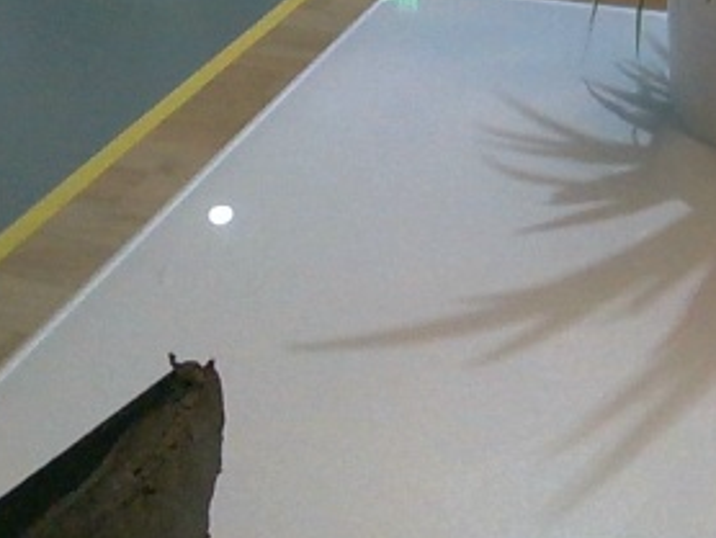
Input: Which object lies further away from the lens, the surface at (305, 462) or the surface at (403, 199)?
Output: surface at (403, 199)
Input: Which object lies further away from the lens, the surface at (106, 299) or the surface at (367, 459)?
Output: surface at (106, 299)
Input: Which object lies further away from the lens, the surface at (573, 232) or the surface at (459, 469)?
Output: surface at (573, 232)
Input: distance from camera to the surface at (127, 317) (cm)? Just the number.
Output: 58
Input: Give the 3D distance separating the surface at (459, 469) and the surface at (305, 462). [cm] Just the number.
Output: 7
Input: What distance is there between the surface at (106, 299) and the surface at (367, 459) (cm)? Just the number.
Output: 19
